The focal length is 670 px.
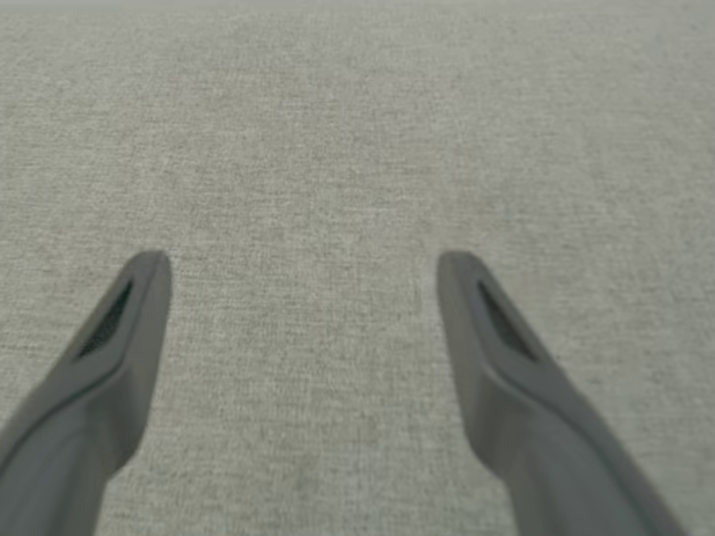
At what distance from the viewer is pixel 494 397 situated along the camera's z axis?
0.278ft

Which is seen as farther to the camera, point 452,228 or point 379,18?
point 379,18

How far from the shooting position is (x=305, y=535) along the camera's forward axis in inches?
6.09

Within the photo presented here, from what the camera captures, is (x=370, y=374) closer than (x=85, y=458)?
No

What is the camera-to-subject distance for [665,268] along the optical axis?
0.692 ft

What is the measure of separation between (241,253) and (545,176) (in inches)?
4.34

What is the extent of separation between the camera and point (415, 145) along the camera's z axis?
9.81 inches

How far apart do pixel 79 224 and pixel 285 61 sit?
12.9 centimetres

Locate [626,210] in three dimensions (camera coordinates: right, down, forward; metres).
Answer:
(0.089, -0.020, 0.228)

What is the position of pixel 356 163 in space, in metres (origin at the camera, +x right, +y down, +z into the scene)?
(-0.001, -0.039, 0.242)

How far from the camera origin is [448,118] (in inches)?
10.34

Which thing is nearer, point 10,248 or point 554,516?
point 554,516

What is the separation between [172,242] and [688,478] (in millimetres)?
158

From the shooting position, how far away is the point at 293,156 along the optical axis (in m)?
0.243

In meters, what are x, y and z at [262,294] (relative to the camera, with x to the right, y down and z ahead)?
(-0.029, 0.008, 0.198)

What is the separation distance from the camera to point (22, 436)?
0.071m

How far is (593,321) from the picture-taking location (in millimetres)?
196

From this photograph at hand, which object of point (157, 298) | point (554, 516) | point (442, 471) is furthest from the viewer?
point (442, 471)

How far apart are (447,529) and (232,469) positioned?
5.3cm

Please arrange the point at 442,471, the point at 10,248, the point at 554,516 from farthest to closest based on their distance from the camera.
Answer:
the point at 10,248 → the point at 442,471 → the point at 554,516

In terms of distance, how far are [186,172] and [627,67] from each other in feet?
0.646

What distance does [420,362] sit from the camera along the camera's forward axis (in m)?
0.185
